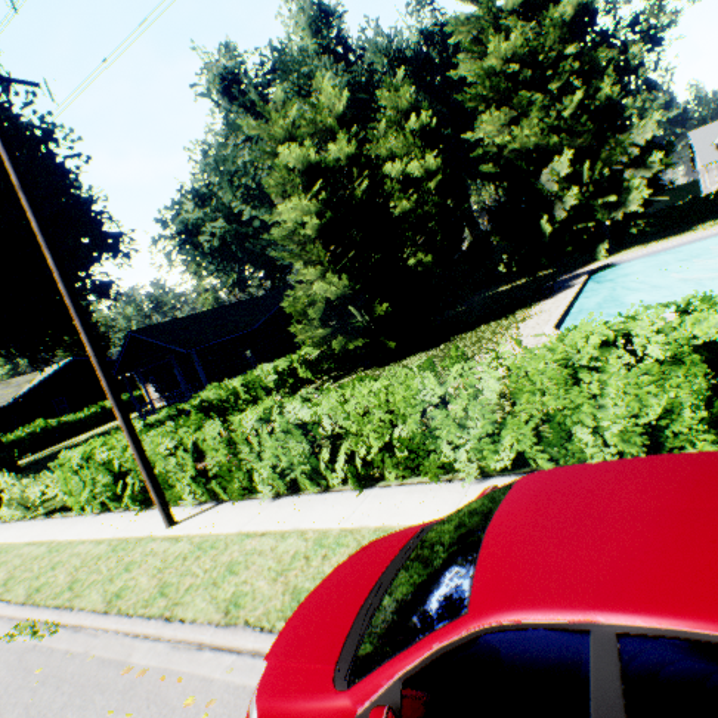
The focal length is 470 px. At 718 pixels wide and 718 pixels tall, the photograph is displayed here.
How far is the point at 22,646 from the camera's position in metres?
7.30

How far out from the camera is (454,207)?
3312cm

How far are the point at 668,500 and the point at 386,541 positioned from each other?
7.94 ft

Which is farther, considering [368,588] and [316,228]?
[316,228]

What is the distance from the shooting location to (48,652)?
684 centimetres

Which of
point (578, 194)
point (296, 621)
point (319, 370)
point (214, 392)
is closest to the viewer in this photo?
point (296, 621)

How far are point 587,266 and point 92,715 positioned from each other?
34.4 meters

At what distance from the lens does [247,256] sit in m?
42.0

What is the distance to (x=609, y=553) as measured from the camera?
85.4 inches

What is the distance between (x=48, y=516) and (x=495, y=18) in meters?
38.9

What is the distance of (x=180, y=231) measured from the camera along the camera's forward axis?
4338cm

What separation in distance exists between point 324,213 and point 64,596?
16111 millimetres

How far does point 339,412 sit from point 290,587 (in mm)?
2826

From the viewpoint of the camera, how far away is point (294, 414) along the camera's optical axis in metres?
8.62

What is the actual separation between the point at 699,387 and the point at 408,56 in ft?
210

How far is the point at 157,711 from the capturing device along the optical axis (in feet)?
15.8

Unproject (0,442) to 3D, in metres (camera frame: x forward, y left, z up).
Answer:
(29.43, 21.08, -4.91)

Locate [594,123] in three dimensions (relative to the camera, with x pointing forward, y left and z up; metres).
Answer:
(32.58, -16.85, 16.83)

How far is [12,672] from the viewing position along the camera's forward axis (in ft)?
21.8

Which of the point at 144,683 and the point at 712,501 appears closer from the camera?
the point at 712,501

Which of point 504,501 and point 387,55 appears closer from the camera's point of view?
point 504,501

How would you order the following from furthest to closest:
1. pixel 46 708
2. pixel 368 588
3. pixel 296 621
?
pixel 46 708, pixel 296 621, pixel 368 588

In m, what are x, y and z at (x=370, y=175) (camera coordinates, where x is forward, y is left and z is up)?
(23.60, -0.61, 9.22)
